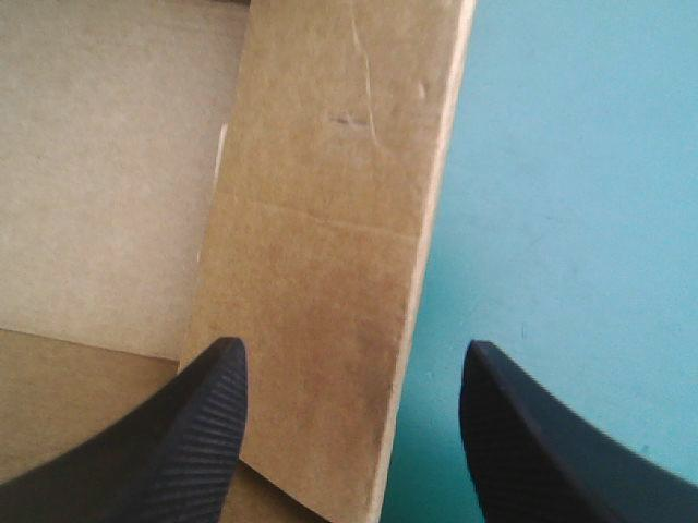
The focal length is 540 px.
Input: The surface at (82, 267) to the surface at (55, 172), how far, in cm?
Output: ~4.7 cm
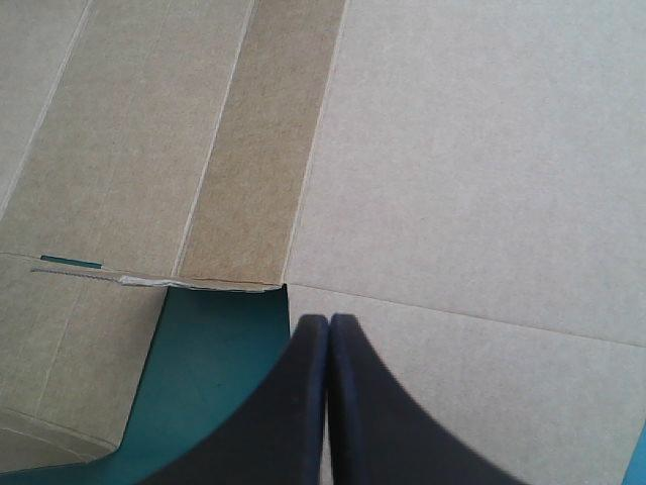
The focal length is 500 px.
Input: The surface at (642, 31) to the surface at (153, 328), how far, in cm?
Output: ~32.9 cm
